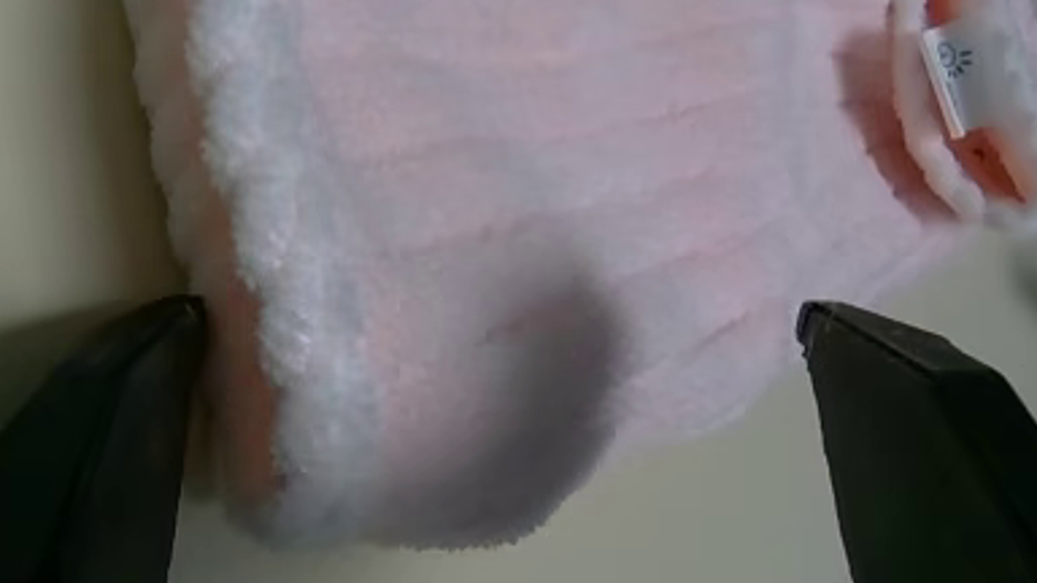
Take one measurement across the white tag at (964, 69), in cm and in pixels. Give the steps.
Physical size ≈ 2.4 cm
Edges: (950, 25), (983, 125)
Apparent size = √((983 - 950)² + (125 - 25)²) = 105 px
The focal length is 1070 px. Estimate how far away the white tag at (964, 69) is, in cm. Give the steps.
Distance = focal length · physical size / apparent size = 1070 · 2.4 / 105 = 24.5 cm
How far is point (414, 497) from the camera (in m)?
0.124
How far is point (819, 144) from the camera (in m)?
0.227
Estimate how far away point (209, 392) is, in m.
0.122
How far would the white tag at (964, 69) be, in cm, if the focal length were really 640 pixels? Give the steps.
Distance = focal length · physical size / apparent size = 640 · 2.4 / 105 = 14.6 cm
